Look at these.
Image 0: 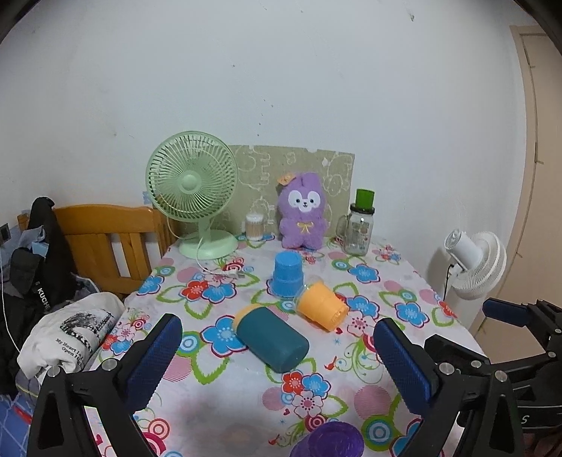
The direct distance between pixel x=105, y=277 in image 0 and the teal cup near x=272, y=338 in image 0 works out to 83.8 cm.
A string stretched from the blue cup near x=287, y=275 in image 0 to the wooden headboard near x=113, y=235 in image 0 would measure 69.8 cm.
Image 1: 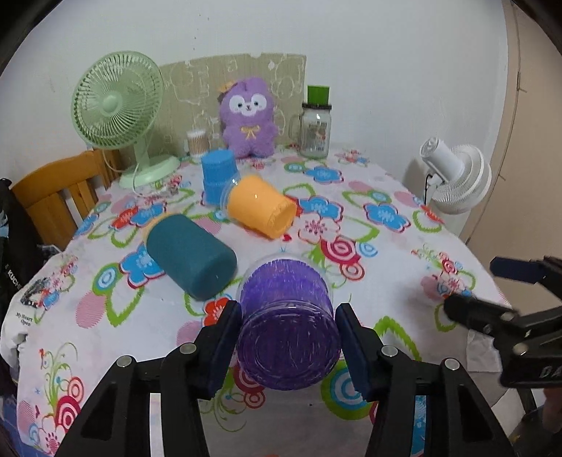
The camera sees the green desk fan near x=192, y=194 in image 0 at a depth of 48.2 cm.
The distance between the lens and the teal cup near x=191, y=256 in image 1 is 20.0 cm.
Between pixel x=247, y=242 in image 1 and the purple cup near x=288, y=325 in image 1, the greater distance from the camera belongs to pixel x=247, y=242 in image 1.
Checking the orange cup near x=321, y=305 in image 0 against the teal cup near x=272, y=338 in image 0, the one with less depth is the teal cup.
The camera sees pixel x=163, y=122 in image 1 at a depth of 52.6 cm.
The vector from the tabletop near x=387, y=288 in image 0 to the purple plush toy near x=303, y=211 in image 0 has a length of 30.5 cm.
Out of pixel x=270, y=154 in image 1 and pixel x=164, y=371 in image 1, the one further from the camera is pixel x=270, y=154 in image 1.
